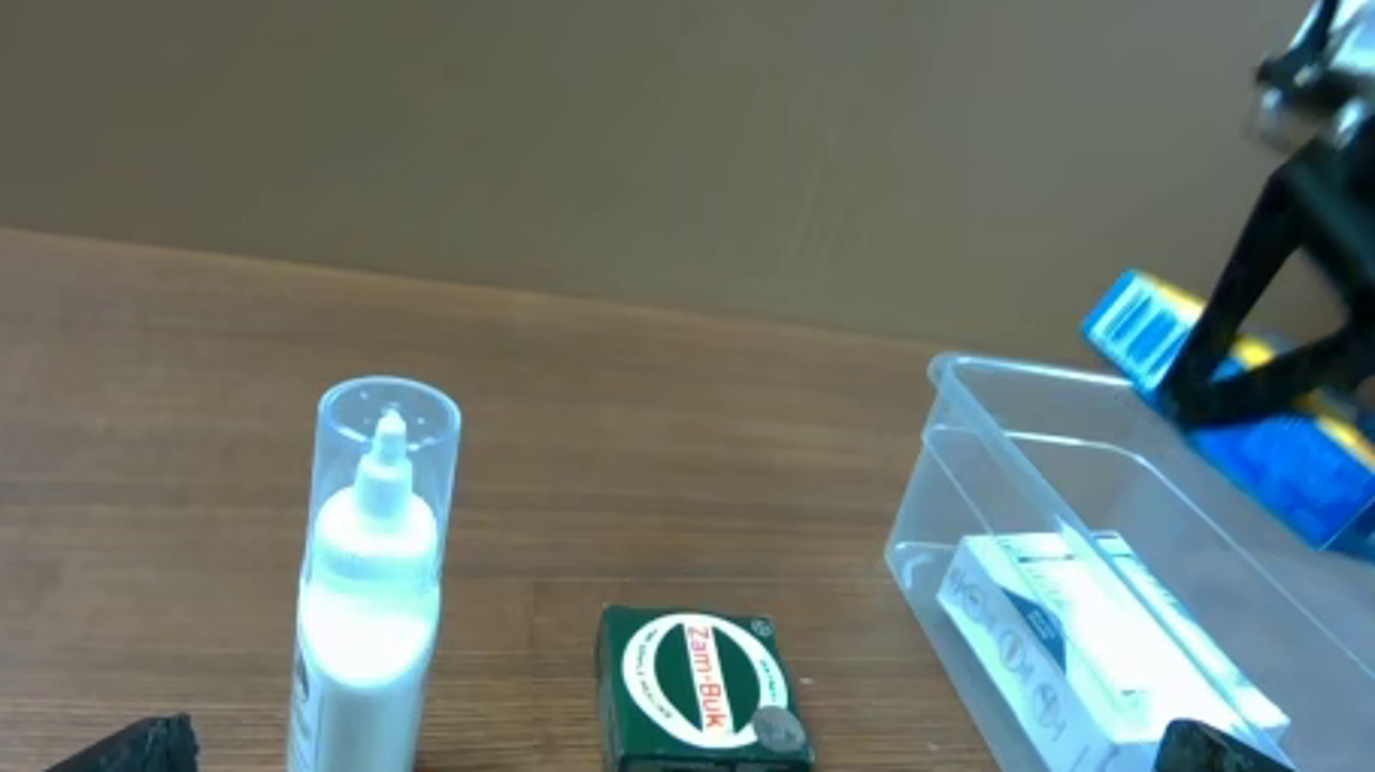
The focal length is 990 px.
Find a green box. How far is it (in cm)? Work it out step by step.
Location: (710, 749)
Edge pixels: (600, 704), (796, 715)
Span in the image = sqrt((796 - 600)^2 + (715 - 704)^2) = 196 px
Actual span: about 6.3 cm
Depth = focal length * actual span / span in the image = 990 * 6.3 / 196 = 31.8 cm
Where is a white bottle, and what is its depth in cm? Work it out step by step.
Location: (371, 564)
Edge pixels: (297, 646), (429, 661)
Span in the image = sqrt((429 - 297)^2 + (661 - 646)^2) = 133 px
Actual span: about 2.8 cm
Depth = focal length * actual span / span in the image = 990 * 2.8 / 133 = 20.8 cm
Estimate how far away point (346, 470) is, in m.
0.204
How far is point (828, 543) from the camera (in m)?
0.452
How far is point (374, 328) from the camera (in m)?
0.529
